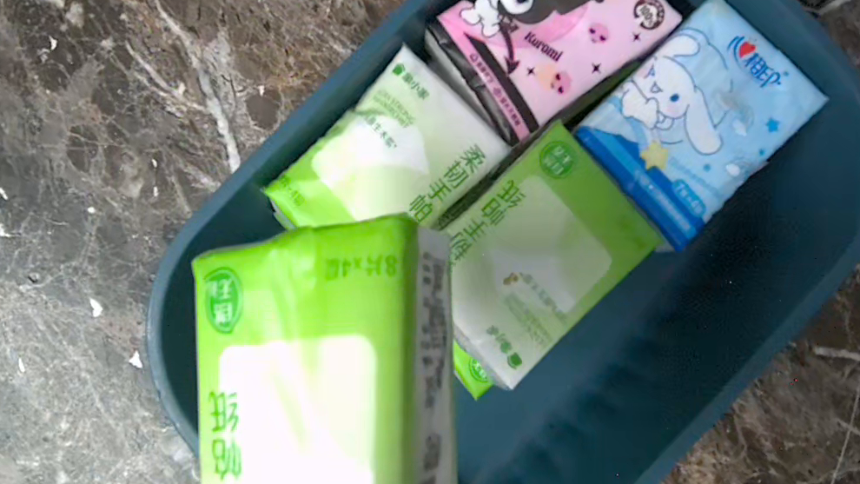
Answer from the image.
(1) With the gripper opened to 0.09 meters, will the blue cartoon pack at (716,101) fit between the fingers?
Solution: yes
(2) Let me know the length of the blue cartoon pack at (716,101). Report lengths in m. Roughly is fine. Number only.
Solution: 0.07
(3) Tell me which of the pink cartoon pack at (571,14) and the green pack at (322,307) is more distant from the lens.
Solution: pink cartoon pack
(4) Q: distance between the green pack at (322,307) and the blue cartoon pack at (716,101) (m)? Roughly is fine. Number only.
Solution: 0.18
